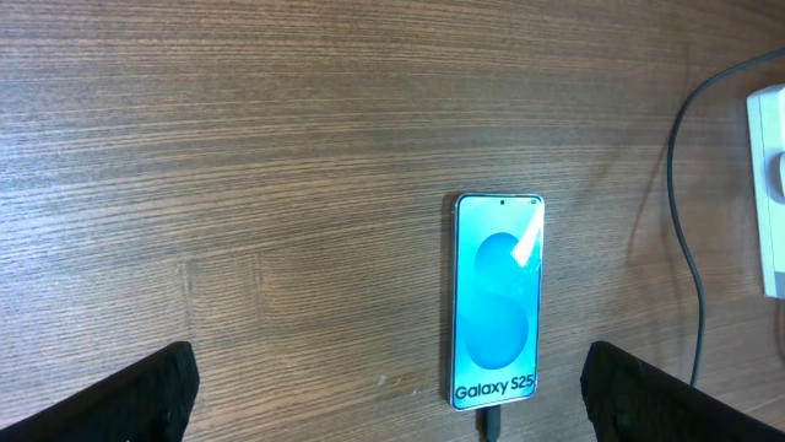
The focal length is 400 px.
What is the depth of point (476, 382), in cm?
26.8
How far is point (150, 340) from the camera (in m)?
0.204
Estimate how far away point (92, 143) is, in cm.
19.1
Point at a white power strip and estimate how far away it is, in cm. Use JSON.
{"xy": [767, 100], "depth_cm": 35.5}
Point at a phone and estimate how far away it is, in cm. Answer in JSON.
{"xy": [497, 247], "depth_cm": 26.8}
